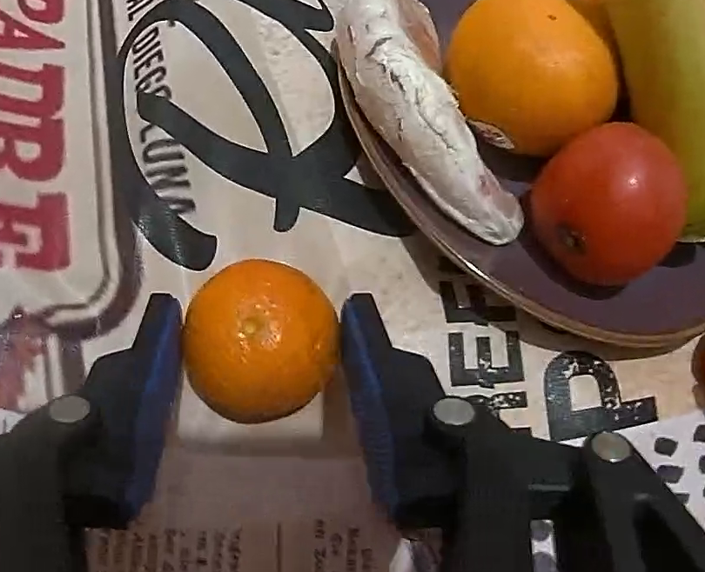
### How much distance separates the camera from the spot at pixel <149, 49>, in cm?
The camera is 16 centimetres from the spot at pixel <149, 49>.

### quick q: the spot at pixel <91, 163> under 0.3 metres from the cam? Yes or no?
yes

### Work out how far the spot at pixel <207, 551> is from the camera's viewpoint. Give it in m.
That's 0.11 metres.

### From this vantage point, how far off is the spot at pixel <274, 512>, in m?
0.12 metres from the camera.

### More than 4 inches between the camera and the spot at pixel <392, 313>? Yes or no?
yes

